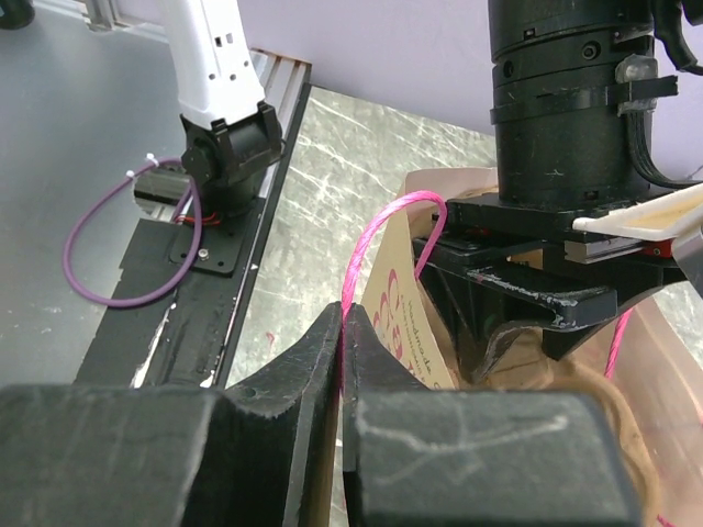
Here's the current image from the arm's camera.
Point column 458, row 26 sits 60.6 cm from the camera.
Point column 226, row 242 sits 48.5 cm from the camera.
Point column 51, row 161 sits 49.1 cm from the camera.
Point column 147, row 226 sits 47.5 cm from the camera.
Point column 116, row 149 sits 51.8 cm from the camera.
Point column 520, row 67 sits 15.6 cm from the camera.
